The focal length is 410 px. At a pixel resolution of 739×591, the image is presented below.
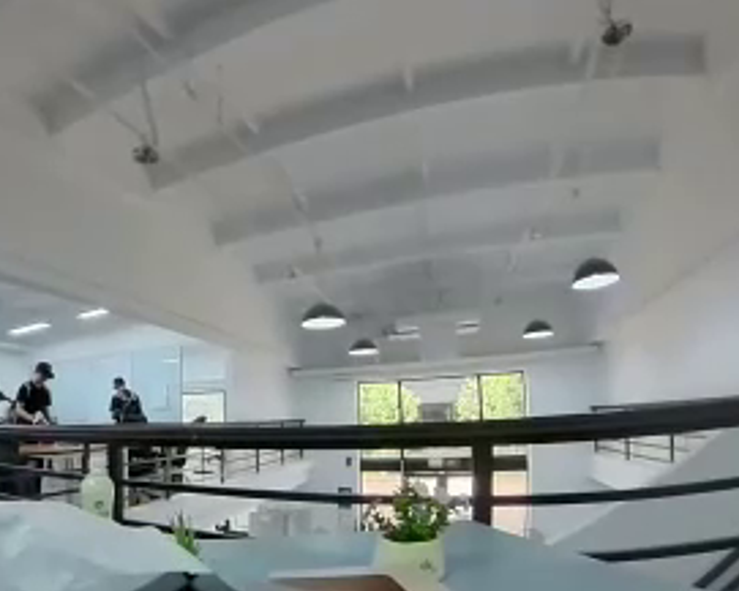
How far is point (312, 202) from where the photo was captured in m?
5.34

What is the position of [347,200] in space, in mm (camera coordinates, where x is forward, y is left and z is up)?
(5292, 237, 1174)

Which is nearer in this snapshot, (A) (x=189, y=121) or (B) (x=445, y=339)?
(A) (x=189, y=121)

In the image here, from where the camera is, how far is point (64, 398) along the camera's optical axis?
476.5cm

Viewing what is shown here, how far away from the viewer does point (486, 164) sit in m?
5.12

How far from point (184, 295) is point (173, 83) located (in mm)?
2502

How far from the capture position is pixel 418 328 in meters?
7.28

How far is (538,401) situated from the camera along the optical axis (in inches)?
273.52

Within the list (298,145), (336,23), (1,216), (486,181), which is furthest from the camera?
(486,181)

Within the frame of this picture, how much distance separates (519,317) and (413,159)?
364.2cm

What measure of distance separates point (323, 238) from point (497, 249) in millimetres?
2421

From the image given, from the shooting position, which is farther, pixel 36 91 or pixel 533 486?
pixel 533 486

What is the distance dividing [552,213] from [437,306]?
2.35 metres

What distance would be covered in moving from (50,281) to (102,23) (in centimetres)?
207.0

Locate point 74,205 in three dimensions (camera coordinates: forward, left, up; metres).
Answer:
(3.133, 2.560, 0.948)

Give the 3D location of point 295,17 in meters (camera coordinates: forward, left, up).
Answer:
(2.687, 0.361, 1.914)

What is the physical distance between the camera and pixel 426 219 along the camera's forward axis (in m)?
5.82

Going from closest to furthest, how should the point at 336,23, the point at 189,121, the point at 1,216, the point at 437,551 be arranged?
the point at 437,551, the point at 1,216, the point at 336,23, the point at 189,121

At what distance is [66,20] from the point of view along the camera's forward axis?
2140 mm

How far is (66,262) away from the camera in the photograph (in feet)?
9.64

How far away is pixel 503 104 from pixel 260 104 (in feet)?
7.48

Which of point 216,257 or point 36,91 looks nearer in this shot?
point 36,91

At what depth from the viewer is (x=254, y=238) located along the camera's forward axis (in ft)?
17.97
